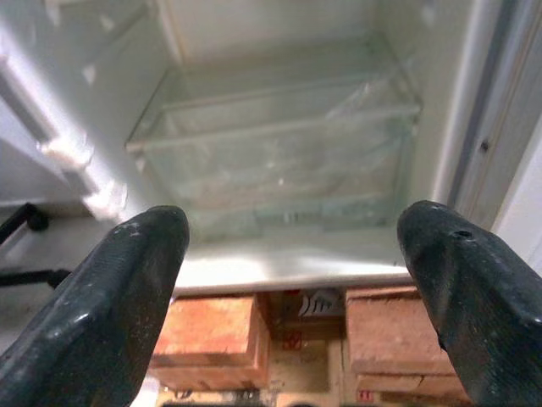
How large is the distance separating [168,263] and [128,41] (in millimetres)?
505

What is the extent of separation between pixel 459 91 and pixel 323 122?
164 mm

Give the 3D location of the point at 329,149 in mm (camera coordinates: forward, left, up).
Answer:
(457, -77, 72)

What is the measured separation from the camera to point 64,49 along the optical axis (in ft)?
1.217

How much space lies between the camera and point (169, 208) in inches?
3.92

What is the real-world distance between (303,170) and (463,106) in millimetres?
229

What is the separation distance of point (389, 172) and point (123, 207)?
0.364 metres

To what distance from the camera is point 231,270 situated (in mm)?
562

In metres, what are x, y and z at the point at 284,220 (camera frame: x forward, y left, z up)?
(0.571, -0.020, -0.027)

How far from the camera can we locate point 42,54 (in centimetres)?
34.3

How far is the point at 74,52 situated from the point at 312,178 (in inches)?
12.97

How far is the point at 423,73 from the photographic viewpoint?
371 millimetres

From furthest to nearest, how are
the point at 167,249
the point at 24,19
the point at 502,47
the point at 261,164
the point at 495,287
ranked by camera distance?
the point at 261,164, the point at 24,19, the point at 502,47, the point at 167,249, the point at 495,287

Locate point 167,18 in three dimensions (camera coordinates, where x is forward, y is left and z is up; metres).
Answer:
(0.581, 0.177, 0.314)

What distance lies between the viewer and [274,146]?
1.503 ft

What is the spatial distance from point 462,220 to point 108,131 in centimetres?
43.8

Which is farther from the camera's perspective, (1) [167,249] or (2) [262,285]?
(2) [262,285]

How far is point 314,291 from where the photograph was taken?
0.765 metres

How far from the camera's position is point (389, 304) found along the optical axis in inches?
20.49

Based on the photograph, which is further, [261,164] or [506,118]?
[261,164]

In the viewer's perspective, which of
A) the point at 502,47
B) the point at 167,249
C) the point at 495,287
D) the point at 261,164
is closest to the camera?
the point at 495,287

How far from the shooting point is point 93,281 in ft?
0.199

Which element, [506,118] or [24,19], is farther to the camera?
[24,19]
